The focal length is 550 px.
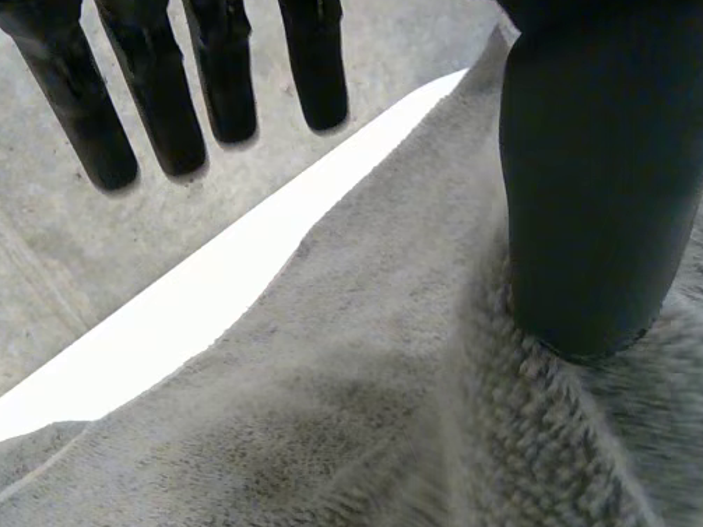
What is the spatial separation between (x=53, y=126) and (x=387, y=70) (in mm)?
520

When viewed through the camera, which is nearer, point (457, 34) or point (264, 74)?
point (264, 74)

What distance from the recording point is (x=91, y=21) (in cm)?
61.1

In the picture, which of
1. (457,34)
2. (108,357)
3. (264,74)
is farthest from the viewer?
(457,34)

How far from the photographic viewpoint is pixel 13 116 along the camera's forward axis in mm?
567

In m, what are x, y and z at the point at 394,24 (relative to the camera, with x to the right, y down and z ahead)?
(0.070, -0.392, 0.904)

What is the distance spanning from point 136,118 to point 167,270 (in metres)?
0.188

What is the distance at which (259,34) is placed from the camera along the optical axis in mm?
750

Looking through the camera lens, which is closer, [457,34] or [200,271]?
[200,271]

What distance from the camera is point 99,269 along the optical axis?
622 mm

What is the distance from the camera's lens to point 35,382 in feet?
1.803

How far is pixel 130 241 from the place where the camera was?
2.114ft

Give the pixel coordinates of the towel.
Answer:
(355, 457)

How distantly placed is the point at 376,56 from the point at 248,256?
467mm

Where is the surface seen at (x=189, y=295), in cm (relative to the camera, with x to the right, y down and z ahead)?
(-16.9, 3.4, 56.1)

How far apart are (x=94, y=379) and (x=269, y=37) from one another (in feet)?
1.699

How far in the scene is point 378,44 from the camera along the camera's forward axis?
881 millimetres

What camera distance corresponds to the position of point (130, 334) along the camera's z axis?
541 millimetres
